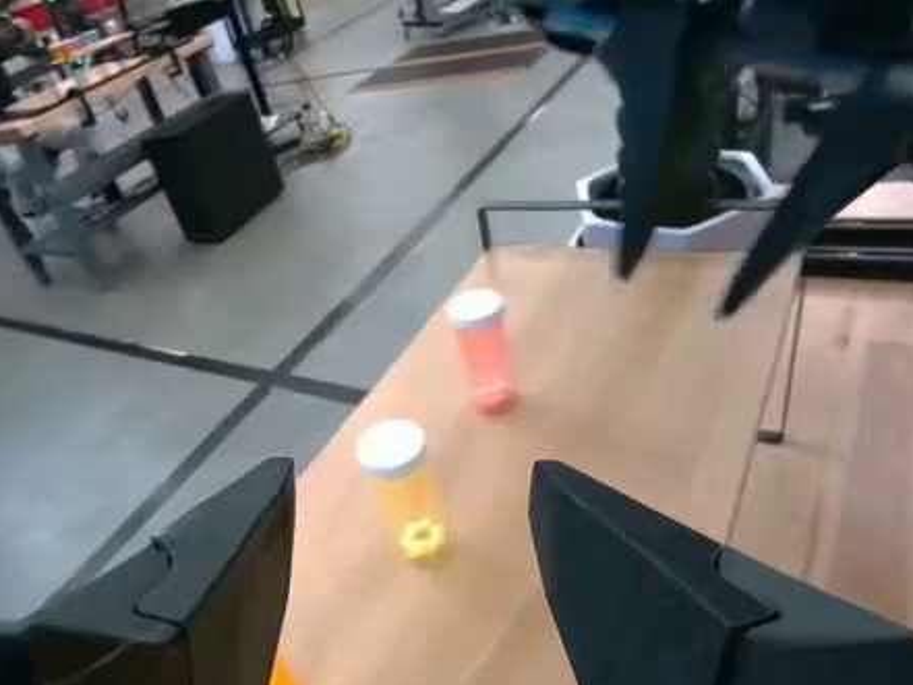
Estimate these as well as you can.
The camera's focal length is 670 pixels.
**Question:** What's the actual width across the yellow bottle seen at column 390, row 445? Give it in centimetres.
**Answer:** Around 2.2 cm

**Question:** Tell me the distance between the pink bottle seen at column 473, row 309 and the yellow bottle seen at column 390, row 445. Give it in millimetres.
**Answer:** Around 96 mm

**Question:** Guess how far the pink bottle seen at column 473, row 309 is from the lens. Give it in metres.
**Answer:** Around 0.322 m

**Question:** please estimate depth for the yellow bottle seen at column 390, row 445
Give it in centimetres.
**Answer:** Around 25.9 cm

